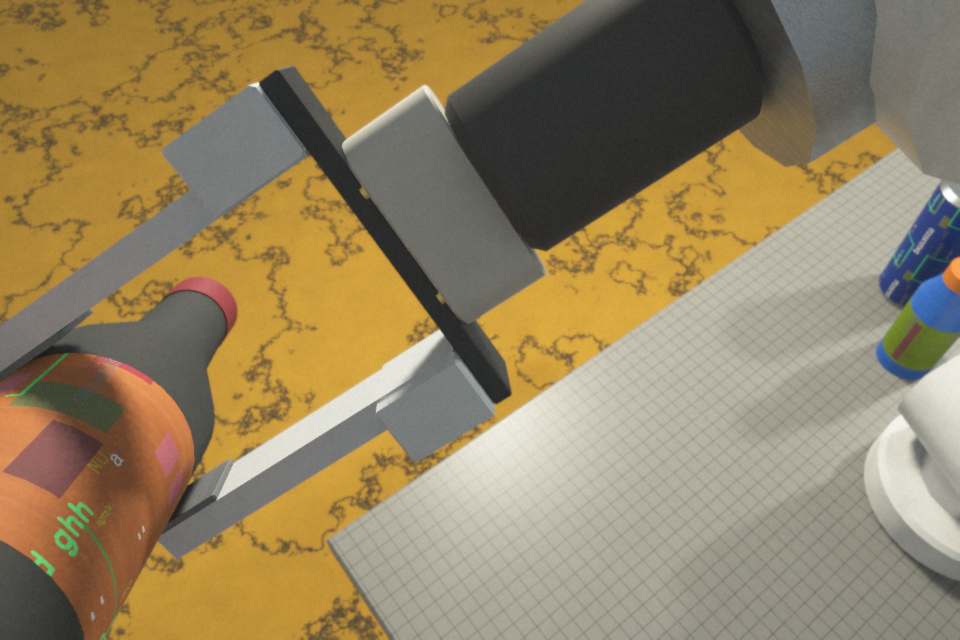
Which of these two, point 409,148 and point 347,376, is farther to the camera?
point 347,376

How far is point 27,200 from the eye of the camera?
1775 mm

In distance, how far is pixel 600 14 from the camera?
17.5cm

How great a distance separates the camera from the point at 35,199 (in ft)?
5.828

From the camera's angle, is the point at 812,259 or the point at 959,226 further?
the point at 812,259

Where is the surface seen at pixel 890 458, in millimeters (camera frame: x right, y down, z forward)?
(320, 108, 584)

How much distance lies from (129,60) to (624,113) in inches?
90.60

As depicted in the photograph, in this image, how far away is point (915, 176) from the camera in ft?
2.722

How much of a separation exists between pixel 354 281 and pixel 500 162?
57.76 inches

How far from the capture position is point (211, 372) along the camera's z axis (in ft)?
4.843

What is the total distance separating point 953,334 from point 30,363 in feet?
2.148

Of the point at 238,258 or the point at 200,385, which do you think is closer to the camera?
the point at 200,385

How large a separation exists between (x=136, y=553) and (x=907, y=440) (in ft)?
1.941

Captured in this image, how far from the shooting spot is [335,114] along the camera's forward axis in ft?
6.438

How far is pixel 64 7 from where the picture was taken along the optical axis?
2286mm

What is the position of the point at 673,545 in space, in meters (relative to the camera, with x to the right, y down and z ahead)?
(0.150, 0.174, 0.579)

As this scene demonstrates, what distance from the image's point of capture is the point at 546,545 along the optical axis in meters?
0.580
